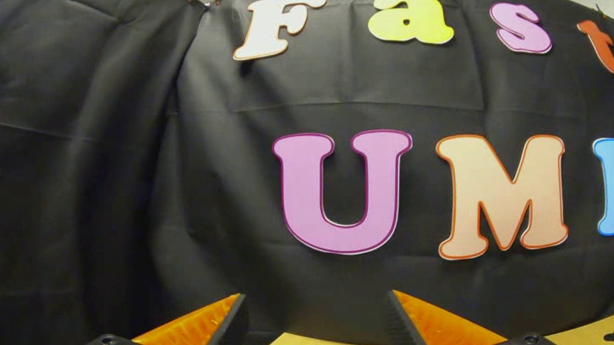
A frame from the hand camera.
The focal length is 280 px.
I want the one farther from the camera, the spot at pixel (176, 247) or the spot at pixel (98, 136). Reply in plain English.
Of the spot at pixel (176, 247) and the spot at pixel (98, 136), the more remote from the camera is the spot at pixel (176, 247).
What distance separates the spot at pixel (156, 104) from the camera (centimetres)? Reply in plain English.
The depth of the spot at pixel (156, 104) is 64.6 cm.
which is nearer, the spot at pixel (464, 96) or the spot at pixel (217, 188)
Reply in plain English.
Of the spot at pixel (464, 96) and the spot at pixel (217, 188), the lower depth value goes to the spot at pixel (464, 96).
Report the depth value at the spot at pixel (450, 175). Report lengths in centimetres. Reply in plain English.
The depth of the spot at pixel (450, 175) is 47.7 cm.
Find the distance between the spot at pixel (389, 190) and the camera. Report lengths in centimetres. Reply in plain English.
The camera is separated from the spot at pixel (389, 190) by 50.2 cm.
Give an estimate of the distance between the spot at pixel (464, 96) and the spot at pixel (98, 136). Report lengths in centimetres. Reply in plain English.
The spot at pixel (98, 136) lies at a distance from the spot at pixel (464, 96) of about 83.8 cm.
